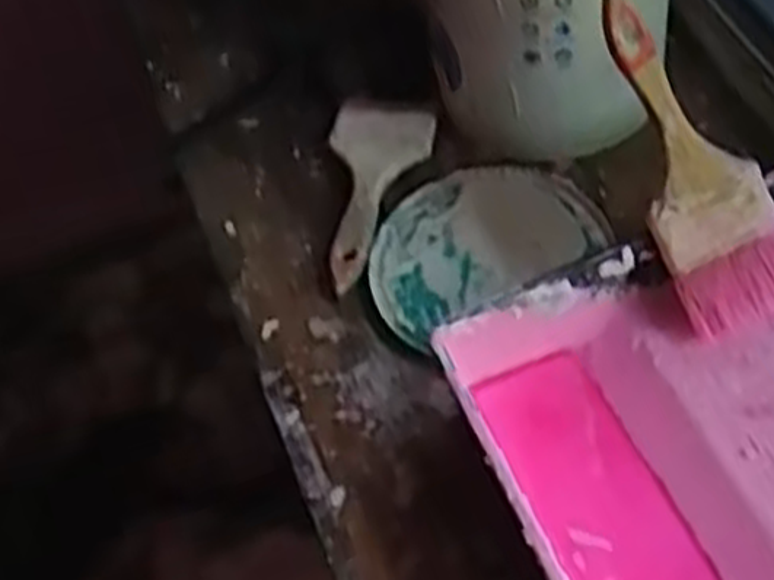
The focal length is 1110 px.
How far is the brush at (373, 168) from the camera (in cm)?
78.4
